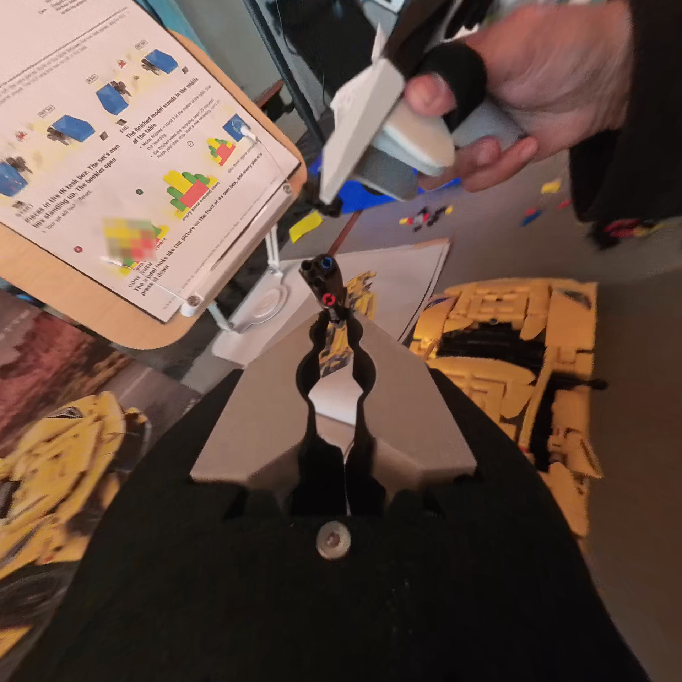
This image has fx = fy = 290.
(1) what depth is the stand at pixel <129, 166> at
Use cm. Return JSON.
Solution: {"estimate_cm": 30.7}
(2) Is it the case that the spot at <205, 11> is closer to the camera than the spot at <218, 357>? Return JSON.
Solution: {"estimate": false}
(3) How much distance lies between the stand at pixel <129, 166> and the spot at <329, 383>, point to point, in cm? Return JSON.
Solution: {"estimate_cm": 31.7}
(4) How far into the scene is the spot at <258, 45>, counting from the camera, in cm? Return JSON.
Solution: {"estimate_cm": 366.6}
